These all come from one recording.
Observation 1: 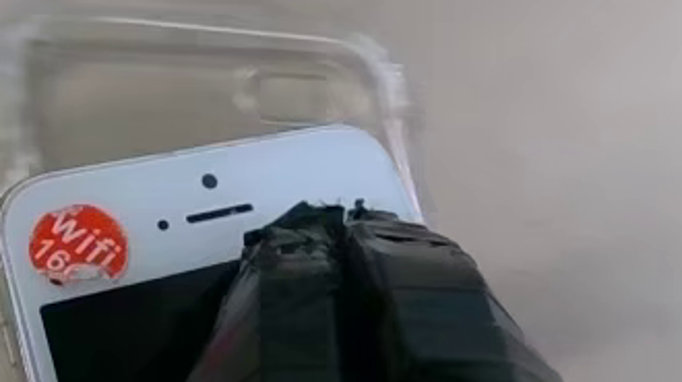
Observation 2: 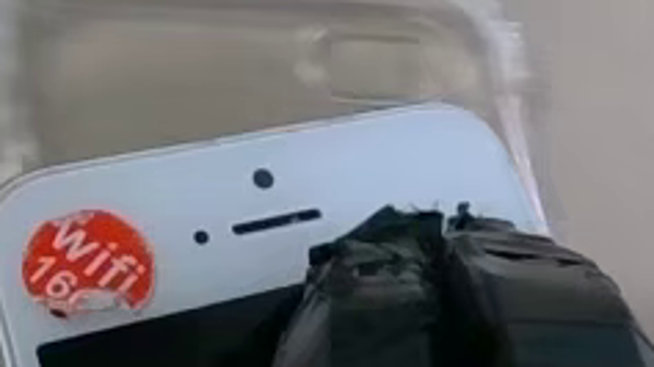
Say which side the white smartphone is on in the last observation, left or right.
left
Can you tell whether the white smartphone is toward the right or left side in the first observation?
left
